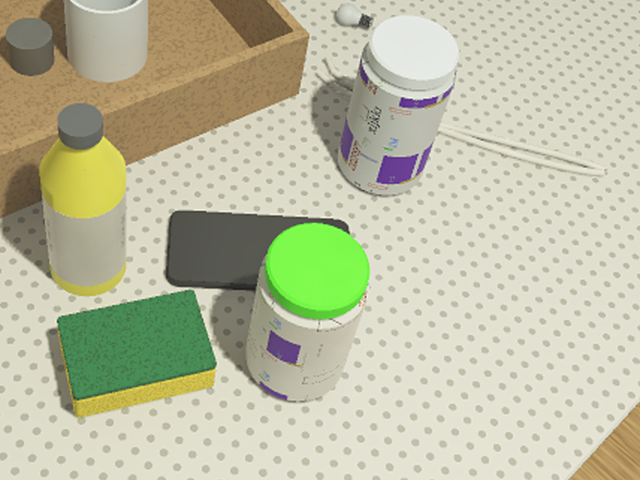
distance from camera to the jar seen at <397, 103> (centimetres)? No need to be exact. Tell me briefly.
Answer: Around 80 cm.
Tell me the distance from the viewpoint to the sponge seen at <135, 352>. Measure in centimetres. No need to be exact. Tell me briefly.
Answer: Its depth is about 74 cm.
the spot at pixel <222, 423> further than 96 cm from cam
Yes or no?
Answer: No
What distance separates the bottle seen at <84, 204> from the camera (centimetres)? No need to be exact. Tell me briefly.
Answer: Roughly 70 cm.
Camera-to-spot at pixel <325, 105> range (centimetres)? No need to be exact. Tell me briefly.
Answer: Depth: 95 cm.
